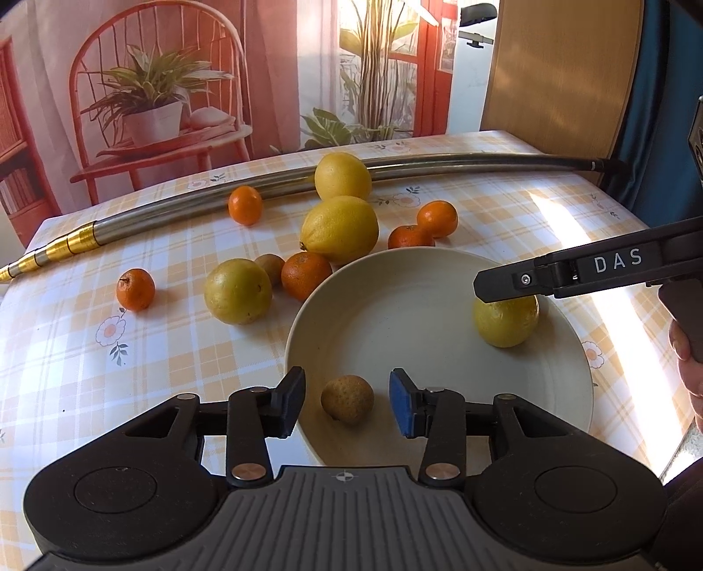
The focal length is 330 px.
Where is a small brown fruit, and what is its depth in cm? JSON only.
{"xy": [347, 397], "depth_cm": 16.7}
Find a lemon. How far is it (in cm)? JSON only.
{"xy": [340, 173], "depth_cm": 29.6}
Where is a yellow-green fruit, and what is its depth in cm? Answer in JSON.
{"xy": [340, 230], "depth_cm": 24.0}
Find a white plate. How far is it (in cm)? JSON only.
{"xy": [396, 308], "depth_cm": 23.5}
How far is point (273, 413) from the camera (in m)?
0.10
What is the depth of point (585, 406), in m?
0.15
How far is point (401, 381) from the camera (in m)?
0.12
